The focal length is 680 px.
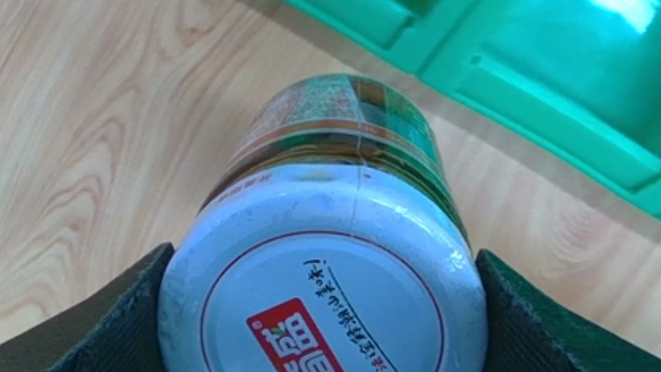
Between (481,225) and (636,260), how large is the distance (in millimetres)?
79

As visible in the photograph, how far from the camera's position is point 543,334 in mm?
99

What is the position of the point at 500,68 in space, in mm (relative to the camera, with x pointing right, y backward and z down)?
(67, -270, -46)

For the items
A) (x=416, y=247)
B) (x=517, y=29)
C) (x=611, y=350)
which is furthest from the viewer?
(x=517, y=29)

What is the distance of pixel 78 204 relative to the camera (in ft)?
1.075

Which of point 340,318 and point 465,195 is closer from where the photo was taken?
point 340,318

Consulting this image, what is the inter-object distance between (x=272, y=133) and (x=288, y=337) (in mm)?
46

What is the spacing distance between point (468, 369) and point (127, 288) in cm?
6.2

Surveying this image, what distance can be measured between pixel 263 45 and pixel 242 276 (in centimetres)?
21.0

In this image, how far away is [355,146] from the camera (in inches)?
5.29

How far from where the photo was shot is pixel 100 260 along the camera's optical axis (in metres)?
0.333

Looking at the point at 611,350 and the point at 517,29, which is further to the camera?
the point at 517,29

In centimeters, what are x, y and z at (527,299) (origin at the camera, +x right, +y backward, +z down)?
(3.3, -11.4, 1.9)

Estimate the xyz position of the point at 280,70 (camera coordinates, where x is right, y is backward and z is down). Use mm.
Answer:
(-23, -315, -53)

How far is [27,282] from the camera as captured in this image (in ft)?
1.099

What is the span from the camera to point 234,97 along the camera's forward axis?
1.041 feet

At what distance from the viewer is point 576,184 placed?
0.325m

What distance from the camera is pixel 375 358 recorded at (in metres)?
0.123

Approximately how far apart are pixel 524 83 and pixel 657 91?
0.085 metres

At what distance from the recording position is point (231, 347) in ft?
0.408

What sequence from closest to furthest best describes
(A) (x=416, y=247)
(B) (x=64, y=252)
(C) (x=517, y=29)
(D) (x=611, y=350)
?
(D) (x=611, y=350) → (A) (x=416, y=247) → (C) (x=517, y=29) → (B) (x=64, y=252)

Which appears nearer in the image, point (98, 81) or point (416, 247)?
point (416, 247)

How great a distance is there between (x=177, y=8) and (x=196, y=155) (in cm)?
6.8
